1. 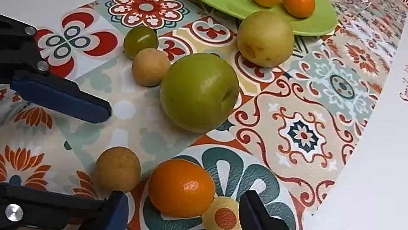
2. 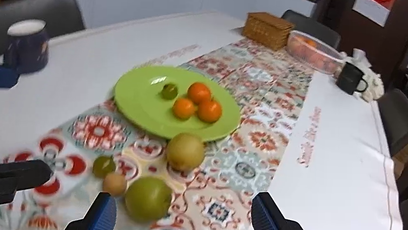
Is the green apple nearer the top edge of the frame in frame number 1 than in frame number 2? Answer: Yes.
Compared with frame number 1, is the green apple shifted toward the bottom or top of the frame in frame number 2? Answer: Bottom.
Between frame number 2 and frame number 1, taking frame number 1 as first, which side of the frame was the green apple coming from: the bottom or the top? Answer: The top.
